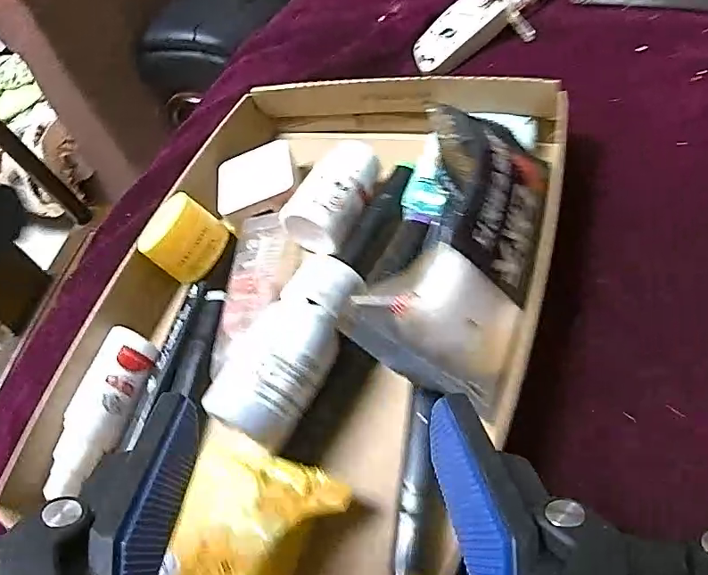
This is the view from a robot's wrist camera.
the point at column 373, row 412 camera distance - 0.225 meters
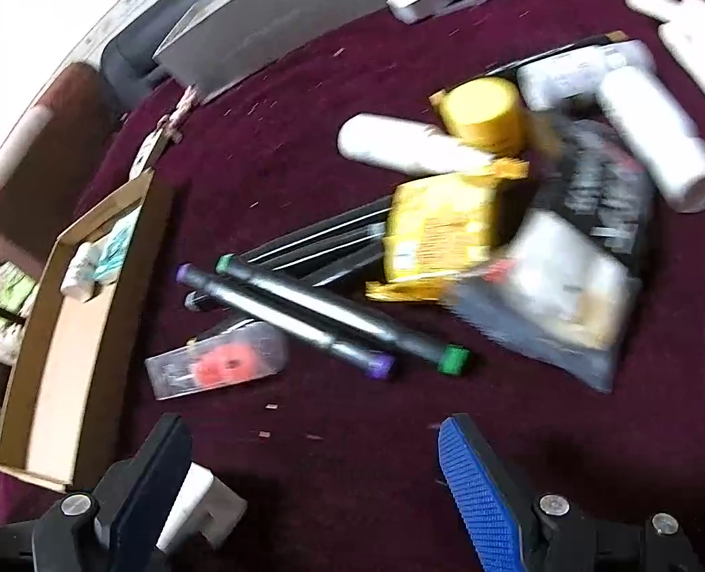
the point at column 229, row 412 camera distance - 0.221 meters
